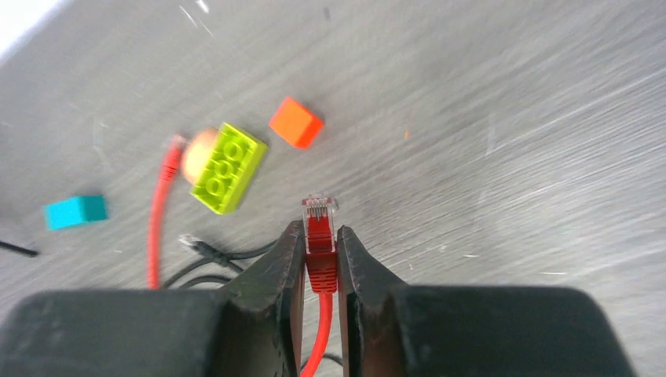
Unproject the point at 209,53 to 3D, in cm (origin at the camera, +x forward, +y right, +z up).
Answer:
(29.7, -10.5, 12.2)

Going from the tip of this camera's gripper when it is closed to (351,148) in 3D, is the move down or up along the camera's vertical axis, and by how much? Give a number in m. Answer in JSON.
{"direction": "up", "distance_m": 0.051}

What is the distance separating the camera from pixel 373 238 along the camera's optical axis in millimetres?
249

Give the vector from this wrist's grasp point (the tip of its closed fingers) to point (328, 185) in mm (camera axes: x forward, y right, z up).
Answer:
(111, 3, 23)

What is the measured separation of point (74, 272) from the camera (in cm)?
35.3

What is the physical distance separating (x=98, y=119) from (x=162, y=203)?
0.120 metres

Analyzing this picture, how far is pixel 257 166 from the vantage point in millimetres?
278

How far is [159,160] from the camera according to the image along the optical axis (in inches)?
12.38

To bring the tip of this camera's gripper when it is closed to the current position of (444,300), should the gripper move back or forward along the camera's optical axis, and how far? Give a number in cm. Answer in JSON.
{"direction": "back", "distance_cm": 11.6}

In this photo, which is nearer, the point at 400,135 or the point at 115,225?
the point at 400,135

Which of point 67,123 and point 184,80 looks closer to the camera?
point 184,80

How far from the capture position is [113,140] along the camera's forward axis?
0.334 m

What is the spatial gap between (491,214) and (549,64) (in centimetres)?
10.1

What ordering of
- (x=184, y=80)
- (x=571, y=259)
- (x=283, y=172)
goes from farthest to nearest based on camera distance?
(x=184, y=80) → (x=283, y=172) → (x=571, y=259)

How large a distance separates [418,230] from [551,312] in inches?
8.29

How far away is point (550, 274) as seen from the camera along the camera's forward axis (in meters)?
0.212

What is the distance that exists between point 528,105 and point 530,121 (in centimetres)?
1.0

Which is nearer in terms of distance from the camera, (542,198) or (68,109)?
(542,198)

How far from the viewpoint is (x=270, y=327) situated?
0.050 meters

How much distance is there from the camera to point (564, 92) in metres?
0.210

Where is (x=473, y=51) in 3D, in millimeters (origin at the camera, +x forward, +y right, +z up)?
(227, 98, 95)

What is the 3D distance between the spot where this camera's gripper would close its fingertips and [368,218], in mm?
106

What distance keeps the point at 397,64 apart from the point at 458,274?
0.505 ft

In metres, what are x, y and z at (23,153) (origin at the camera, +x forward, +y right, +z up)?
(0.381, -0.347, 0.044)

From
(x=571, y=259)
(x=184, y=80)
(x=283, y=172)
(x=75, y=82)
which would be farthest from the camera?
(x=75, y=82)

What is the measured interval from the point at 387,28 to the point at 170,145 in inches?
8.41

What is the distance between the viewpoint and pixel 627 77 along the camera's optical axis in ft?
0.655
